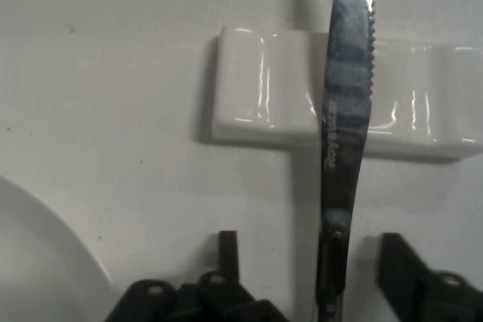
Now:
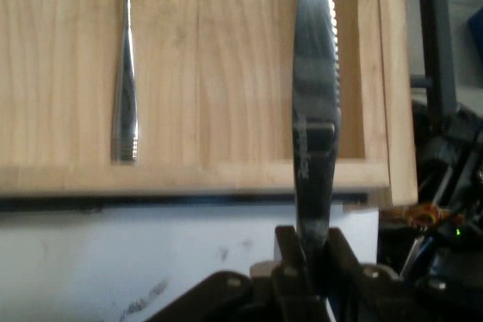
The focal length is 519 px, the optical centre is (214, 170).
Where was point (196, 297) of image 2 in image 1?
on the gripper
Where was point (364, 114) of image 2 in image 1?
out of view
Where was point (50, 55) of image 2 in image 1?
out of view
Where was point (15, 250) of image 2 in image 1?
out of view
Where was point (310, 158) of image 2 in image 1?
moved
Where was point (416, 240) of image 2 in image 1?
out of view
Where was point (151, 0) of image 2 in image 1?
out of view
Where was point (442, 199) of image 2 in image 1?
out of view
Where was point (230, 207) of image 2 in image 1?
out of view
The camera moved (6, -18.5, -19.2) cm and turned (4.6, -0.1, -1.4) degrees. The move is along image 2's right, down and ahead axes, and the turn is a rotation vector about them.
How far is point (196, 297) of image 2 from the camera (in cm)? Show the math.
Same point in image 1: it moves with the camera, so can't triangulate
Estimated depth: about 12.8 cm
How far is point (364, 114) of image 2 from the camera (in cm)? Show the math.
Same point in image 1: out of view, so can't triangulate
Estimated depth: about 33.8 cm
